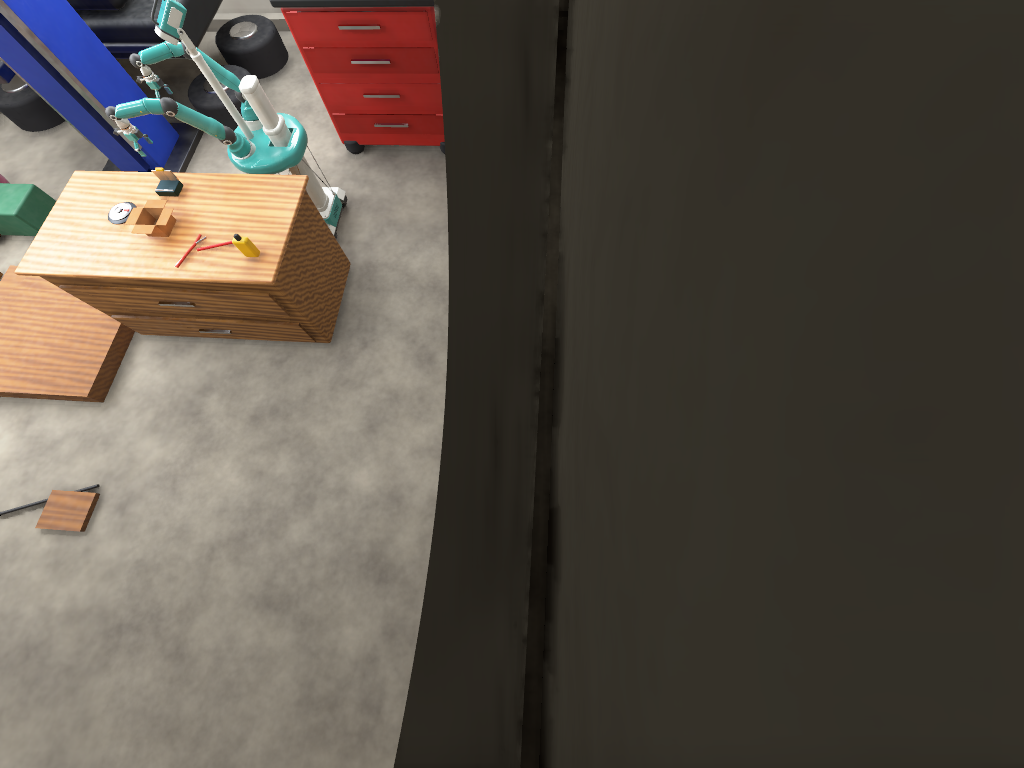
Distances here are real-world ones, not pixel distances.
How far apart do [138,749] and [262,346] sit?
2.526 m

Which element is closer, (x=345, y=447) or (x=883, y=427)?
(x=883, y=427)

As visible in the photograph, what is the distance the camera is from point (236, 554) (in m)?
2.784

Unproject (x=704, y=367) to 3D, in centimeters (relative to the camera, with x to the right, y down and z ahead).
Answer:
(11.3, -1.0, 25.4)

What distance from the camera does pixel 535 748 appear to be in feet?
7.689

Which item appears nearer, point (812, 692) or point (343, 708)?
point (812, 692)

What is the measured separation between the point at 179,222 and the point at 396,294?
1.420 metres

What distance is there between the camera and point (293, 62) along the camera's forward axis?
4636mm

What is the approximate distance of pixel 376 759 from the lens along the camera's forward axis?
7.728 feet

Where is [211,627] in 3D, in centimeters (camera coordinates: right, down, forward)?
(-183.5, 148.7, 263.2)

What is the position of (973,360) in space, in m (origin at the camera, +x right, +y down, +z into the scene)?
(0.103, -0.005, 0.096)

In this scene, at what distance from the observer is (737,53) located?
229 millimetres

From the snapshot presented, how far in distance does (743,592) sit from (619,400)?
0.334 m

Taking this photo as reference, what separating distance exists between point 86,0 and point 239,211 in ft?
8.716

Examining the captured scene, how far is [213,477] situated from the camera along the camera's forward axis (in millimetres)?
2979

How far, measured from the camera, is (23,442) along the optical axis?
3136mm

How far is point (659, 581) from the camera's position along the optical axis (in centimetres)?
32.1

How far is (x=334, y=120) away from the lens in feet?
12.392

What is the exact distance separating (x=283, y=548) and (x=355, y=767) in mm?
1278

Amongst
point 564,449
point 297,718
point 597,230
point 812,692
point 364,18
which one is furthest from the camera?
point 364,18

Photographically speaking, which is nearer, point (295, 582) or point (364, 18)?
point (295, 582)

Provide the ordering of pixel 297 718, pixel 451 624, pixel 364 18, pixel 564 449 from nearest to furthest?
pixel 451 624
pixel 564 449
pixel 297 718
pixel 364 18

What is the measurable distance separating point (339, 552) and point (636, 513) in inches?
111.17
